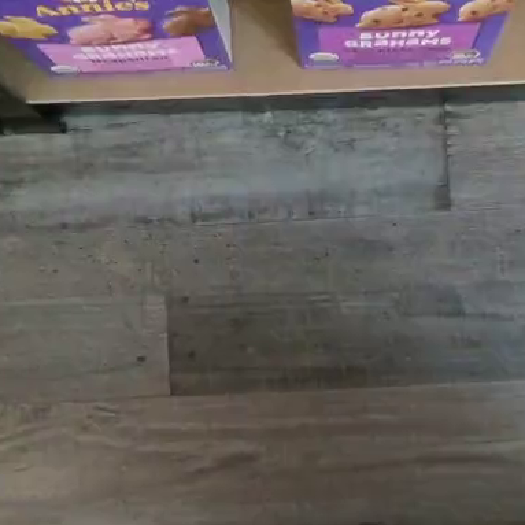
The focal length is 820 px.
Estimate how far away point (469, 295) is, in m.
0.68
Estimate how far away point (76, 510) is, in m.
0.69
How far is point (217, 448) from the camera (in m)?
0.68
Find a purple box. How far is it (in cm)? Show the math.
Position in the image: (359, 18)
Opposite edges: (295, 19), (505, 19)
Apparent size = 505 - 295 = 210 px
Real size ~ 13.5 cm
Depth = focal length * real size / apparent size = 820 * 13.5 / 210 = 52.7 cm
